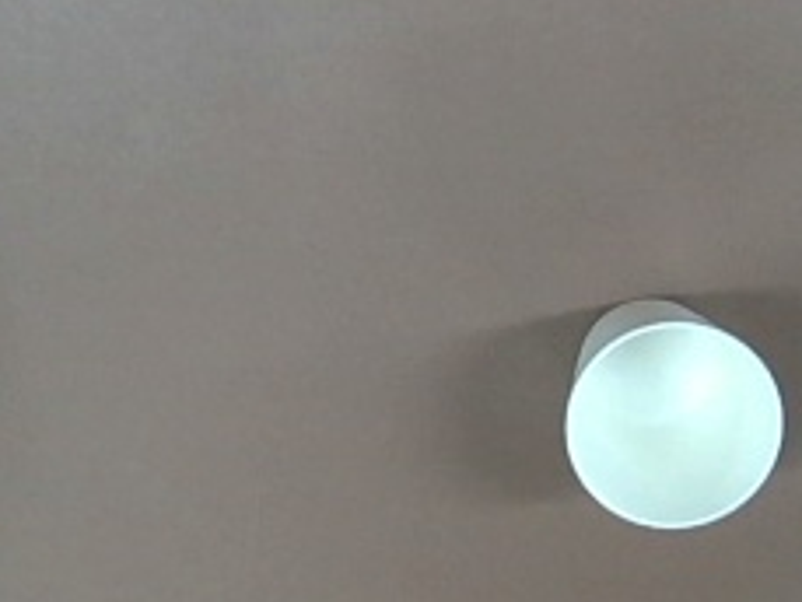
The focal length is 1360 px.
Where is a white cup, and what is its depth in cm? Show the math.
Location: (670, 404)
Edges: (648, 526), (700, 319)
Span in the image = √((700 - 648)² + (526 - 319)²) = 213 px
Physical span ≈ 7.7 cm
Depth = focal length · physical span / span in the image = 1360 · 7.7 / 213 = 49.2 cm
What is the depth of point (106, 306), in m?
0.568
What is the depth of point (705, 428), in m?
0.485
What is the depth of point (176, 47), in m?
0.546
